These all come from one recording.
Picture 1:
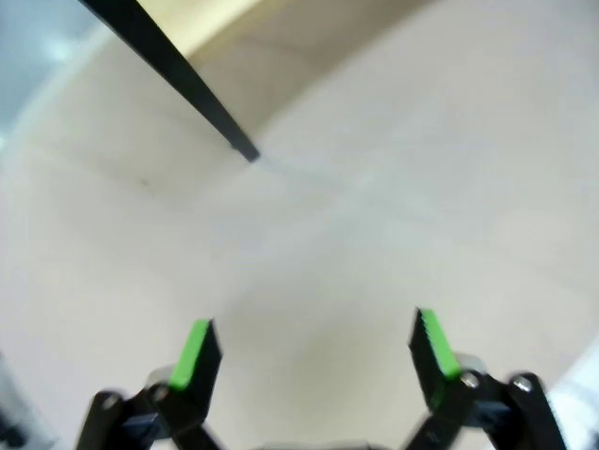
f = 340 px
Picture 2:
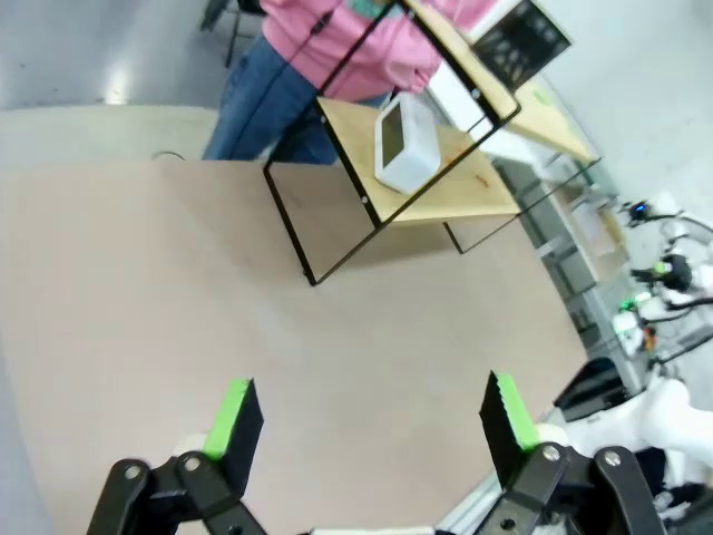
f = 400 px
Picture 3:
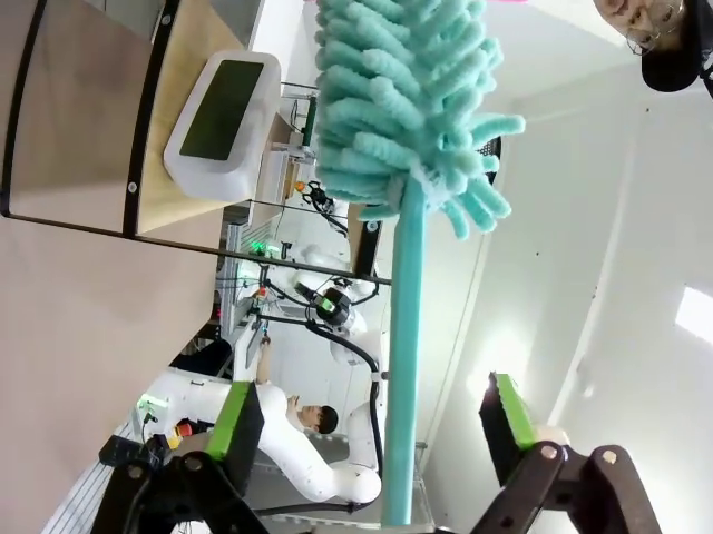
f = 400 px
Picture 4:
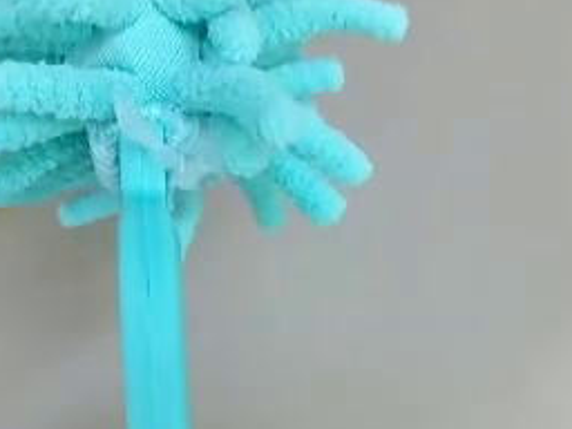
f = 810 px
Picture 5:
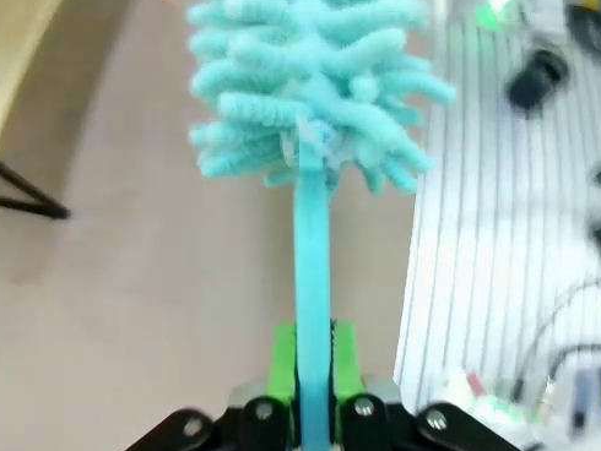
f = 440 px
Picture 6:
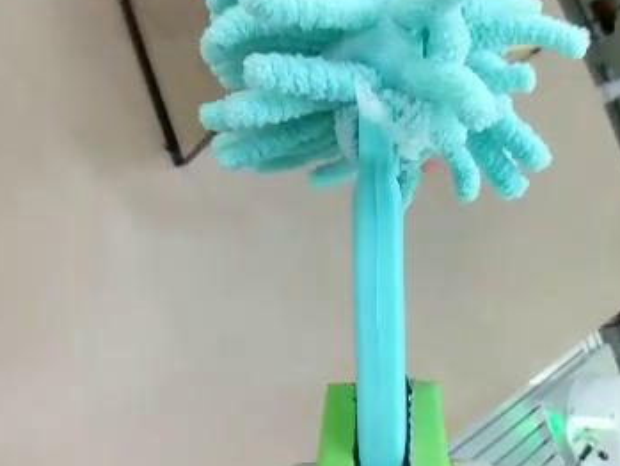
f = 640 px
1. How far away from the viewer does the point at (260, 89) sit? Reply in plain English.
The depth is 11.8 cm.
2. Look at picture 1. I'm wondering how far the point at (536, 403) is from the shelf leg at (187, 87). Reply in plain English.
Looks like 16.6 cm.
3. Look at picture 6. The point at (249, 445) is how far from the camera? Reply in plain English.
Roughly 57.4 cm.
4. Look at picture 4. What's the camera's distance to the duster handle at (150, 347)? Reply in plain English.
About 11.8 cm.
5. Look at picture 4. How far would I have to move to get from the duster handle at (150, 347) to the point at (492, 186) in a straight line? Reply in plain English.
Close to 27.1 cm.
